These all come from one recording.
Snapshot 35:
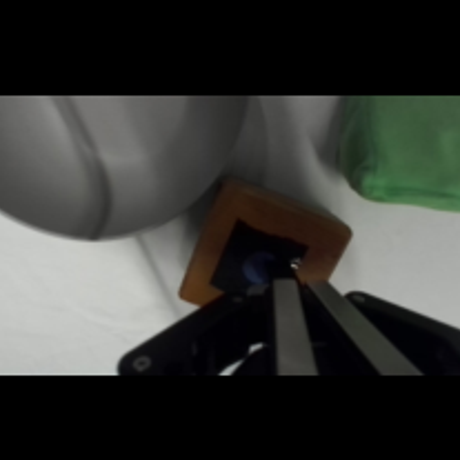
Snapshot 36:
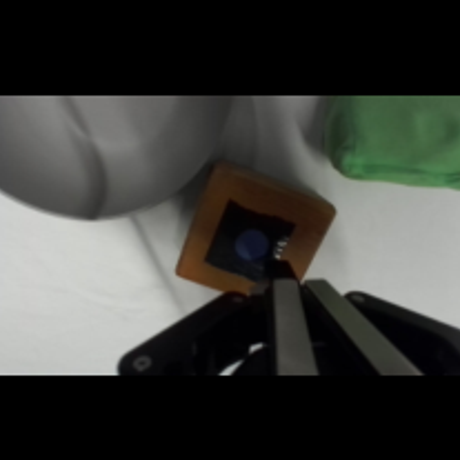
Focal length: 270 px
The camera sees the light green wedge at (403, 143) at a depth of 14.8 cm.
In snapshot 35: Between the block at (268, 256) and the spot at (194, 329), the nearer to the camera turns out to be the spot at (194, 329).
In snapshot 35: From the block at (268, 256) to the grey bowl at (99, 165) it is 13.7 cm.
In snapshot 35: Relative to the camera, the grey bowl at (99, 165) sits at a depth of 19.4 cm.
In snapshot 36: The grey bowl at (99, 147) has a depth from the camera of 20.3 cm.
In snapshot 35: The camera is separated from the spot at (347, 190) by 19.8 cm.
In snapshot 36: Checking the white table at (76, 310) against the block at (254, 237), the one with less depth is the block.
